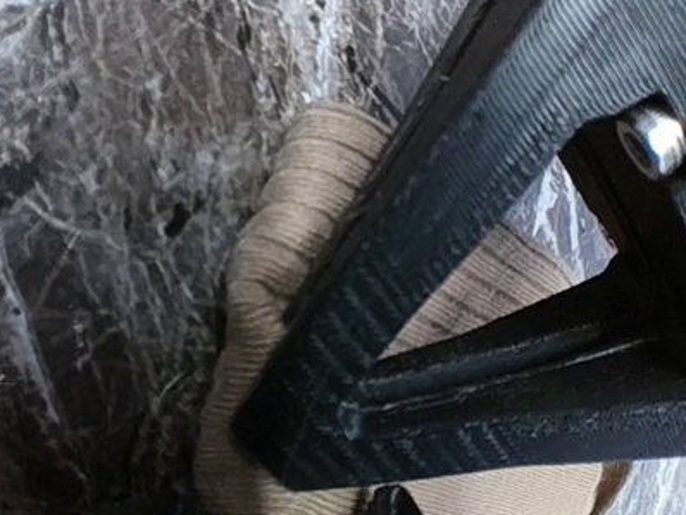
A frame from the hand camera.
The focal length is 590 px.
Of point (x=416, y=81) and point (x=299, y=415), the one in front from the camera's view is point (x=299, y=415).
Point (x=269, y=445) has a depth from the camera of 7.6 centimeters.
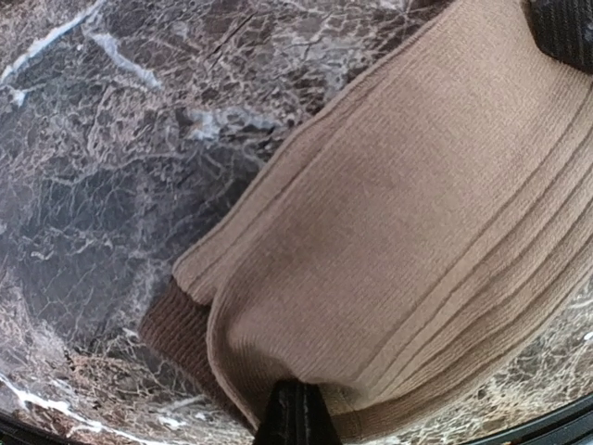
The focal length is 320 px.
Of point (x=537, y=85) and point (x=136, y=323), the one in front from the camera's view is point (x=537, y=85).
Point (x=535, y=234) has a depth from the camera of 7.2 centimeters.
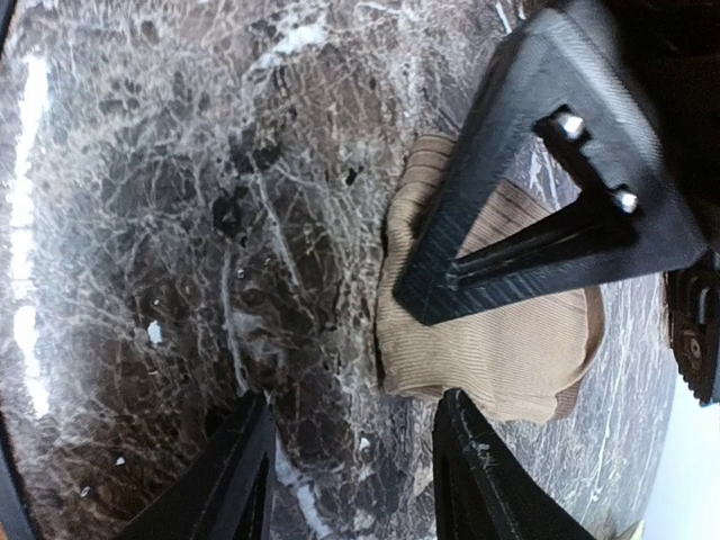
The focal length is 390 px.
Of point (x=431, y=142) and point (x=228, y=118), the one in front from the camera's view is point (x=228, y=118).
Point (x=357, y=295) has a depth from the camera of 11.1 centimeters.
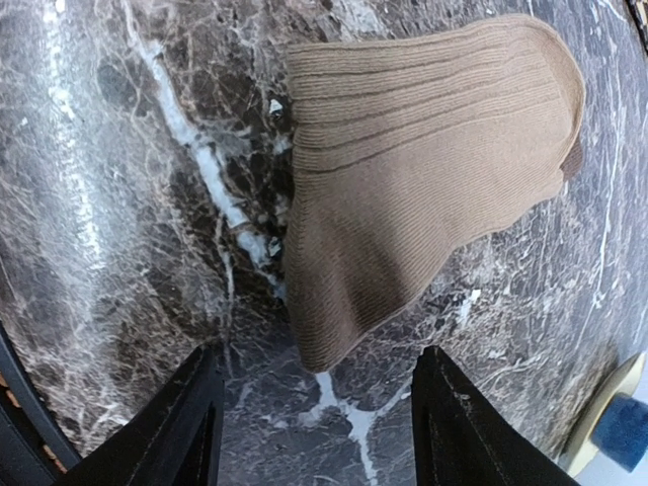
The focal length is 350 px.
Of point (x=579, y=77) and point (x=340, y=260), the one in front from the camera's view is point (x=340, y=260).
Point (x=298, y=29) has a depth from the camera of 8.9 centimeters.
